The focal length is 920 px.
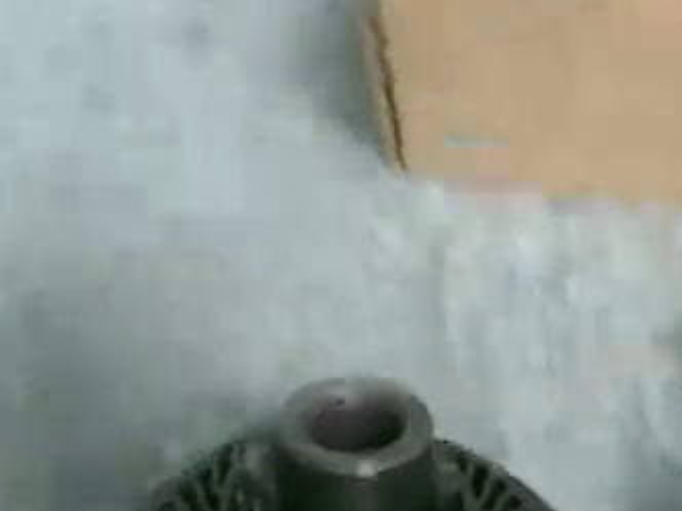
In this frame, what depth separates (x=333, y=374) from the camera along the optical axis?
0.165m

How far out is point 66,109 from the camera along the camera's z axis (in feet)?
0.705

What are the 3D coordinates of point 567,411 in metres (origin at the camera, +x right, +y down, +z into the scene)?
(0.038, 0.026, 0.154)

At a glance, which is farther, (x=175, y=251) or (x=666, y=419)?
(x=175, y=251)

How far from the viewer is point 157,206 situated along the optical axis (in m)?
0.194

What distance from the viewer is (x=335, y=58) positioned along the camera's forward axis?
21.1 cm

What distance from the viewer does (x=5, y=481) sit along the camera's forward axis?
164 mm

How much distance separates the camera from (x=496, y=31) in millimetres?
145

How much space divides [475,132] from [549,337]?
39mm

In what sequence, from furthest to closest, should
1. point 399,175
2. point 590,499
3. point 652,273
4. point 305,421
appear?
point 399,175
point 652,273
point 590,499
point 305,421

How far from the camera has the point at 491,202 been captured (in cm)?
18.1

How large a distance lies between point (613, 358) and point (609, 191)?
0.106 feet

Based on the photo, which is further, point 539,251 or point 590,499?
point 539,251

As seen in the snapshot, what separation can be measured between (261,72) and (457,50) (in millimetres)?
72

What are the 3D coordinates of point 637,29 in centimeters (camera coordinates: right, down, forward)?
(4.4, -3.4, 13.7)

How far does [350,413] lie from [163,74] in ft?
0.408

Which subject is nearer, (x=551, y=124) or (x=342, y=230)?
(x=551, y=124)

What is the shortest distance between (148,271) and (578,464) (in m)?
0.090

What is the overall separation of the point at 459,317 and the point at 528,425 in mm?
25

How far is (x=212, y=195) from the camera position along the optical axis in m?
0.194

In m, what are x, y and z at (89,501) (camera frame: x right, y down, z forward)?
(-0.042, 0.042, 0.159)

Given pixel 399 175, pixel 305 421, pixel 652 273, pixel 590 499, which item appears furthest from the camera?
pixel 399 175

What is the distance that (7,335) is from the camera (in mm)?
182
